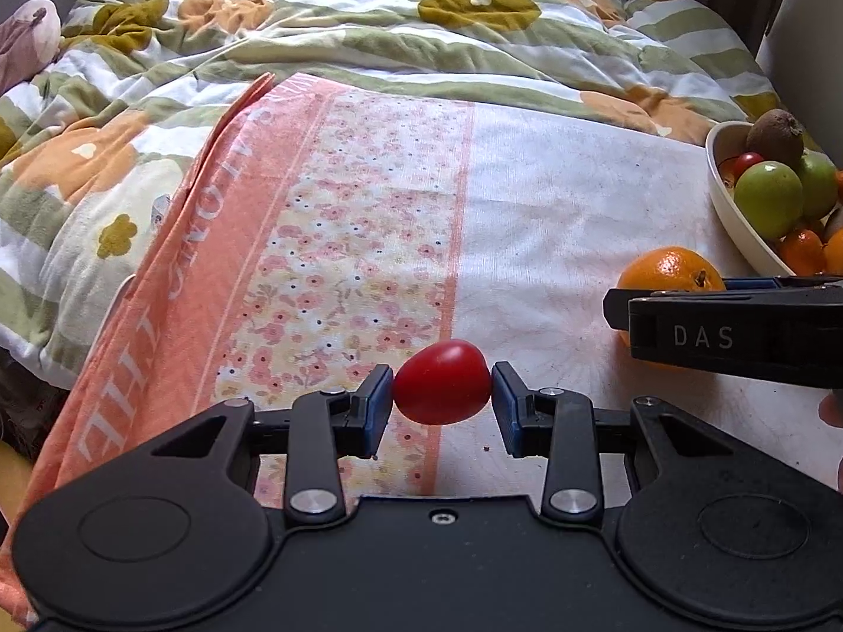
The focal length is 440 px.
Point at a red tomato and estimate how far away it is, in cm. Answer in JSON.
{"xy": [442, 383], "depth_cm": 13.8}
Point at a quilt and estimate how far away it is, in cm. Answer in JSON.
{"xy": [391, 36], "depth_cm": 70.1}
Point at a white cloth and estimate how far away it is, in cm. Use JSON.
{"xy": [569, 220], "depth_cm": 26.0}
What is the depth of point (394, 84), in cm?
66.4
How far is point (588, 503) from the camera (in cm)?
6.1
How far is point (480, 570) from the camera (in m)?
0.05
